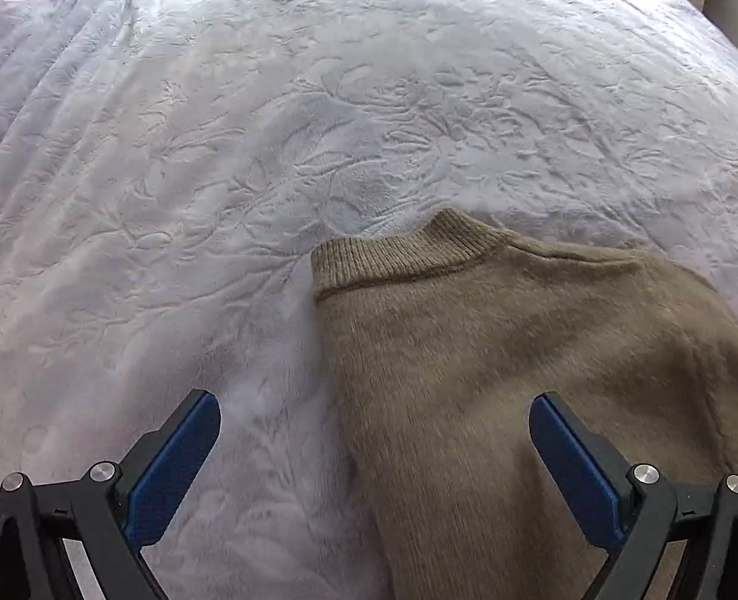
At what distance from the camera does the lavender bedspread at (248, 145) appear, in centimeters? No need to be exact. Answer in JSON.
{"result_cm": 22}
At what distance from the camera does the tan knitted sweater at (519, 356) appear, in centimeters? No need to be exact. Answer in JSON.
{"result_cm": 13}
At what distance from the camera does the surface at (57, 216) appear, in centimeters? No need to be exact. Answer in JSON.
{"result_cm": 20}
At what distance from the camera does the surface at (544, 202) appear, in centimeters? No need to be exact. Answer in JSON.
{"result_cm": 18}
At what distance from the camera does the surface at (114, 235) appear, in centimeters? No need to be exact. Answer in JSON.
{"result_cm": 19}
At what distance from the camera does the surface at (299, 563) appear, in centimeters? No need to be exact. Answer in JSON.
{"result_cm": 12}
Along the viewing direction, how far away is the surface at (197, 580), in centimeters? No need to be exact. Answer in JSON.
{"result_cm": 11}
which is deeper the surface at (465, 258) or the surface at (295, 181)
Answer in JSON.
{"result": "surface at (295, 181)"}
